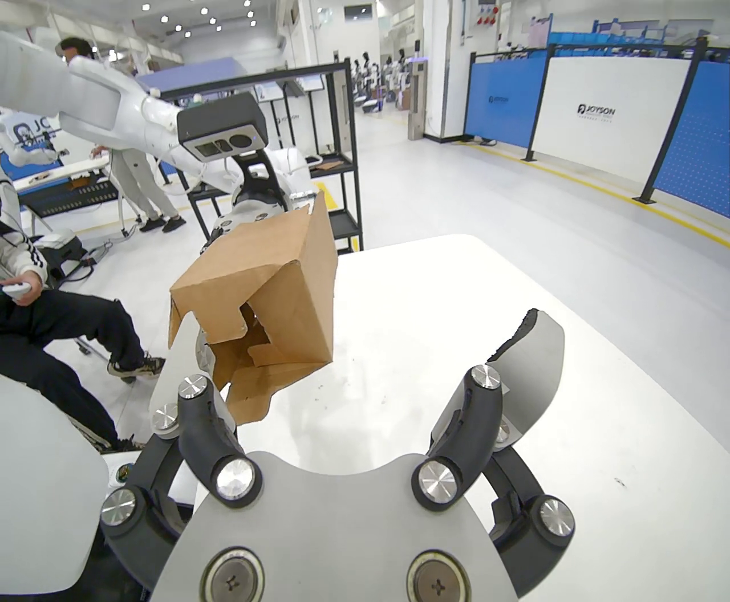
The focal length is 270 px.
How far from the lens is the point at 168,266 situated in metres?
2.275

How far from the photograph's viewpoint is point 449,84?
357.4 cm

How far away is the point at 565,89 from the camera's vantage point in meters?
2.476

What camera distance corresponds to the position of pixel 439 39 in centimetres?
330.7

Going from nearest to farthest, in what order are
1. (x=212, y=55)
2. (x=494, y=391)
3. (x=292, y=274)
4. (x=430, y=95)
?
(x=494, y=391) < (x=292, y=274) < (x=430, y=95) < (x=212, y=55)

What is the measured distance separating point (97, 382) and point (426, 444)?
1751 mm

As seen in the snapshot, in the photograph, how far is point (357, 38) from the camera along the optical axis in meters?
4.528

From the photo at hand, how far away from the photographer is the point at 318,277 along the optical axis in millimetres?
186

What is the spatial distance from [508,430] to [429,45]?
5.137 m

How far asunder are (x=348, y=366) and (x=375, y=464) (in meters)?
0.141

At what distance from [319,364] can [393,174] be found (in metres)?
3.590

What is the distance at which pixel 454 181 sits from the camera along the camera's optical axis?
9.552 feet

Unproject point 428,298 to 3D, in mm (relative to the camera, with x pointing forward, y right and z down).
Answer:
(513, 164, -6)

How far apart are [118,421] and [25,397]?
3.975 ft

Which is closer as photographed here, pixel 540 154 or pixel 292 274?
pixel 292 274

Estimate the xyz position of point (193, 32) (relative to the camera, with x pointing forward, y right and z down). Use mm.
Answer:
(4268, -2420, -4578)

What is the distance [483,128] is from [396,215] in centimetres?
262.1

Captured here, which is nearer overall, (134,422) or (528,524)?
(528,524)

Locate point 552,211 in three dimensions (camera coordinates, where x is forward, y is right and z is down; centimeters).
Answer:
(213.7, 178.5, -76.4)

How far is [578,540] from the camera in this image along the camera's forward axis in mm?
230

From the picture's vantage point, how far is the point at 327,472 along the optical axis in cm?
31.2

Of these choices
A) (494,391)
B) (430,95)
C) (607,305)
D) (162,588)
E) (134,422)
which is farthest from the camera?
(430,95)

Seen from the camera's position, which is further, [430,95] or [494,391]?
[430,95]
